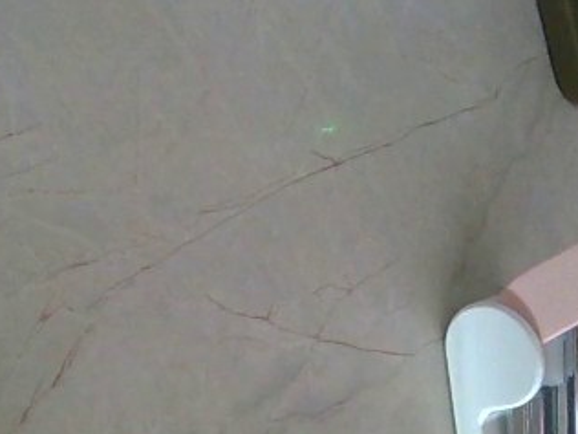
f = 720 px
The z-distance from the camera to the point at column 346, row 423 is 16.7cm.
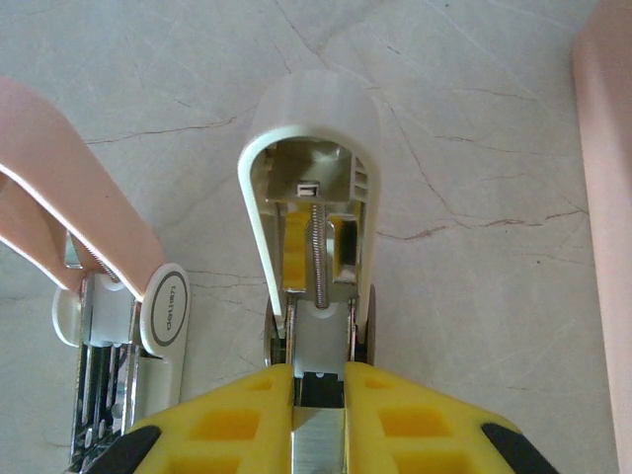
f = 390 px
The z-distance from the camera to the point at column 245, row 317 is 12.1cm.
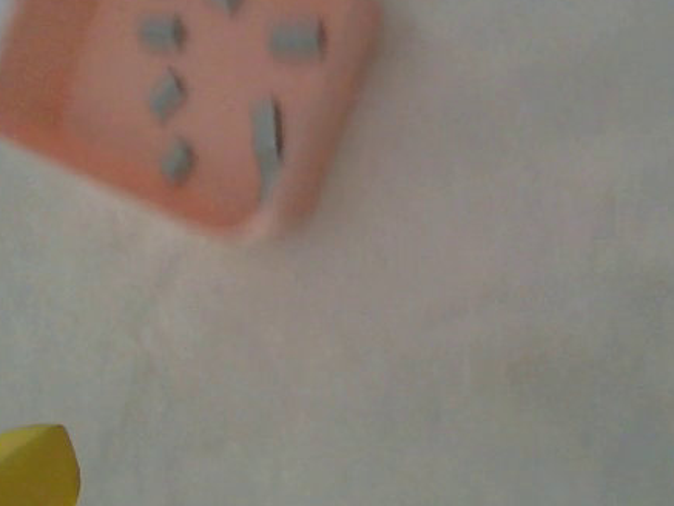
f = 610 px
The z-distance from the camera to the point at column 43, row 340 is 33.5cm.
